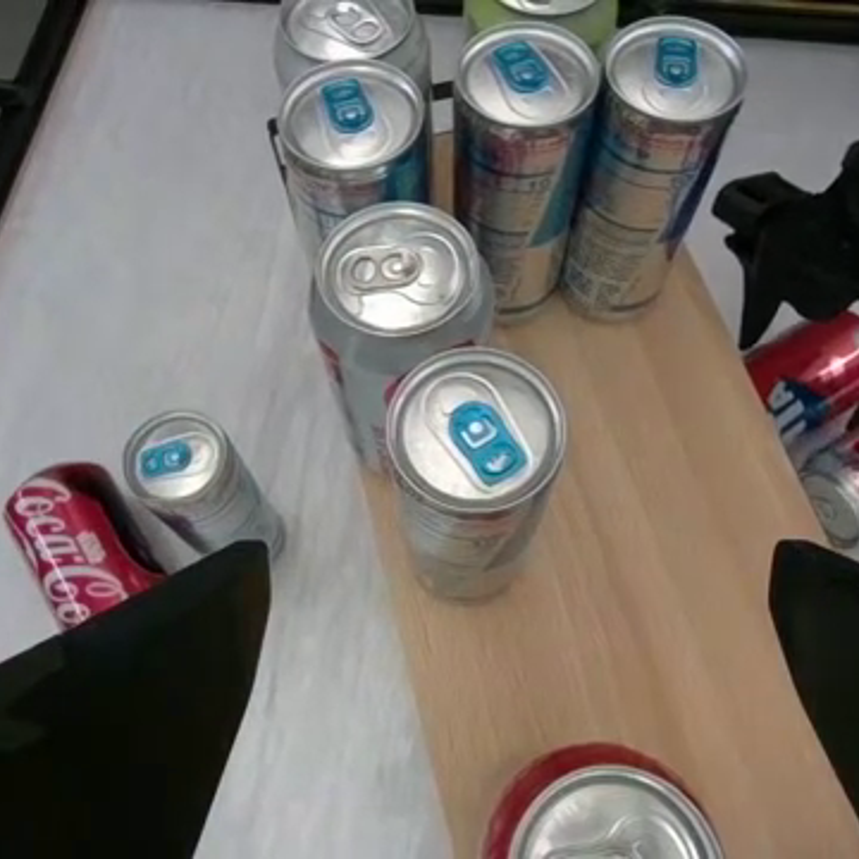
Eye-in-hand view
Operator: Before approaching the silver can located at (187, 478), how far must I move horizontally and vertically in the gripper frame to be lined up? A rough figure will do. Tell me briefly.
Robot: It's 5 inches to the left and 4 inches down.
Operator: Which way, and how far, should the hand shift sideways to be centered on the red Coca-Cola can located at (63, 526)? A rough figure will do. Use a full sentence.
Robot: The off-center distance of the red Coca-Cola can located at (63, 526) from the gripper centerline is 9 inches to the left.
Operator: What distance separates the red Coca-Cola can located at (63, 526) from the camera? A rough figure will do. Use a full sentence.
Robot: From the viewpoint of this photo, the red Coca-Cola can located at (63, 526) is 17 inches away.
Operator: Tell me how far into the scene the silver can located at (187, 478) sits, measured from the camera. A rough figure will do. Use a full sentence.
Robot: The silver can located at (187, 478) sits 15 inches from the camera.
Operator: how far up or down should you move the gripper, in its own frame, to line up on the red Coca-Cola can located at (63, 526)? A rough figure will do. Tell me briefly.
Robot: You'd move 5 inches down.
